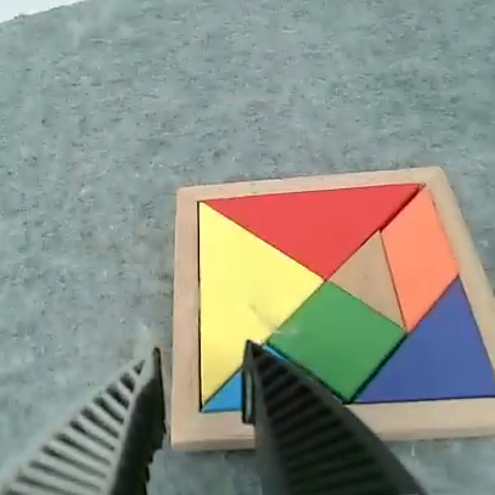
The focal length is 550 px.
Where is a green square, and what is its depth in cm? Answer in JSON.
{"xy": [336, 335], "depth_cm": 20.0}
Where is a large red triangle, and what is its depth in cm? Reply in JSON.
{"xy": [316, 226], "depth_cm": 23.3}
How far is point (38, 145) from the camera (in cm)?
29.3
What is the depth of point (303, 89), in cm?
30.5
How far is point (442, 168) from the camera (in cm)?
26.1
